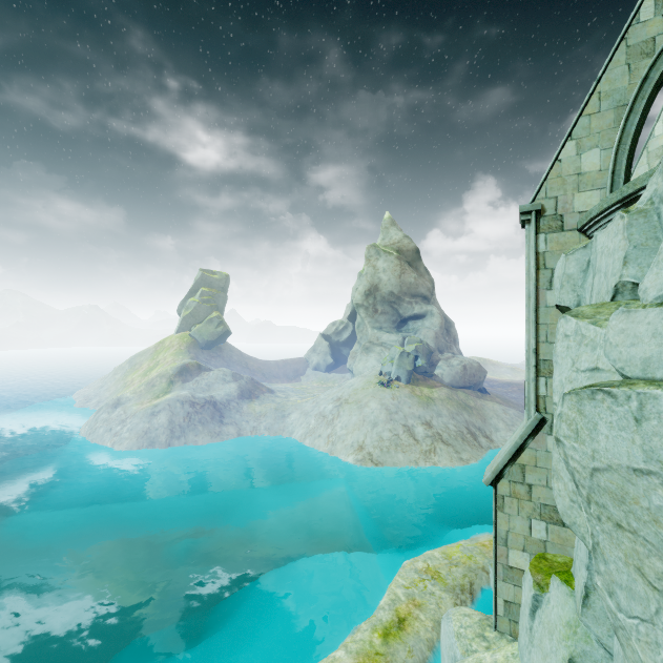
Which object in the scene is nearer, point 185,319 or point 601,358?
point 601,358

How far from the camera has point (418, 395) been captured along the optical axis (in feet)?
130

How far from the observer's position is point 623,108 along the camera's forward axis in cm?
699

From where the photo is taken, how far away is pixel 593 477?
2215mm

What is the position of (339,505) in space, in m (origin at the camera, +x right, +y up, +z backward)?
(0.72, -15.07, -29.16)

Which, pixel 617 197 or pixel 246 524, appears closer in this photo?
pixel 617 197

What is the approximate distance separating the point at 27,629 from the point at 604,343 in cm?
3615

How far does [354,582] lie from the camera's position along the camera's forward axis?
1826cm

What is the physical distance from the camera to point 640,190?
17.1ft

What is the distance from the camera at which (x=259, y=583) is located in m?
20.2

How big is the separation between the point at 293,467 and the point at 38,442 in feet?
134

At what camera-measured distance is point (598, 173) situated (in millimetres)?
7199

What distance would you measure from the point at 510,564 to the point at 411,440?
26947mm

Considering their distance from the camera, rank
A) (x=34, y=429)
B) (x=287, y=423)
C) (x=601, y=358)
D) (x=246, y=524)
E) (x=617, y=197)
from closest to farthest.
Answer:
1. (x=601, y=358)
2. (x=617, y=197)
3. (x=246, y=524)
4. (x=287, y=423)
5. (x=34, y=429)

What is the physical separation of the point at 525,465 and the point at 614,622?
6163mm

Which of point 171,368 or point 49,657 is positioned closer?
point 49,657

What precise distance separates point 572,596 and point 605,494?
4697mm

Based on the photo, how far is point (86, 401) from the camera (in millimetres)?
57834

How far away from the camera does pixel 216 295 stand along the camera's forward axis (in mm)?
70544

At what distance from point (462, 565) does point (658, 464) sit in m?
20.5

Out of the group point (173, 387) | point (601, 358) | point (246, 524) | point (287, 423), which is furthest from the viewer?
point (173, 387)

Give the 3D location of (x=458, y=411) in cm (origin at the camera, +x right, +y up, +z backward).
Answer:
(1479, -927, -3920)

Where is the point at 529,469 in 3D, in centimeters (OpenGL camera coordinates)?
(459, -320, -784)
